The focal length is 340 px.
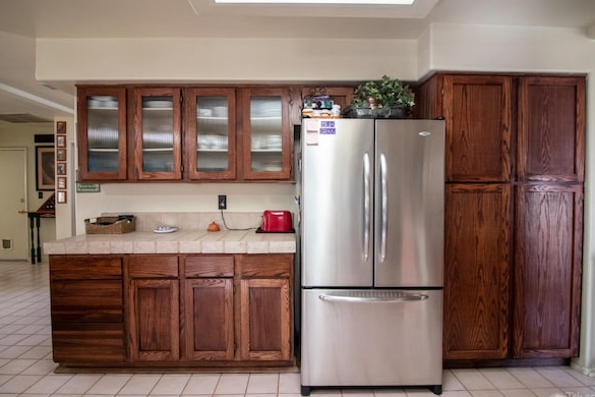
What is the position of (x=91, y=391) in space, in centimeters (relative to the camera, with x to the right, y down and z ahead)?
(-130, 122, 217)

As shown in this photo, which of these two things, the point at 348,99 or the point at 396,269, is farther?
the point at 348,99

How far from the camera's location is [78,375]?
92.3 inches

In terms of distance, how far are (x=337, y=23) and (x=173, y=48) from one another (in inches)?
48.3

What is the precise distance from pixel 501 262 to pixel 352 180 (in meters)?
1.26

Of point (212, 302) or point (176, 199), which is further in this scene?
point (176, 199)

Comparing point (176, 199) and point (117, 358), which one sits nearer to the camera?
point (117, 358)

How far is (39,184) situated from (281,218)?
535cm

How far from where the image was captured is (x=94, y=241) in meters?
2.32

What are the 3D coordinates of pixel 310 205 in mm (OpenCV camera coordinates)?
(81, 41, 2098)

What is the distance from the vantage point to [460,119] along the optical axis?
2356 millimetres

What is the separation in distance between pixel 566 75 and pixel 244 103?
7.65 feet

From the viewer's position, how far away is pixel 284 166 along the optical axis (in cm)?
265

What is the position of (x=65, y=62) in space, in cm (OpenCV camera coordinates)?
(-174, -102, 255)

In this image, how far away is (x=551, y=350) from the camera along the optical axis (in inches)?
95.6

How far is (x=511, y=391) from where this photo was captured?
2.19 meters

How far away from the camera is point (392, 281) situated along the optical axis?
213cm

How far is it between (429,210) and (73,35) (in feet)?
9.22

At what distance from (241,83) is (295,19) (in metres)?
0.64

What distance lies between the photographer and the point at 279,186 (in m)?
2.95

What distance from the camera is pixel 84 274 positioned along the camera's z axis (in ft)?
7.58
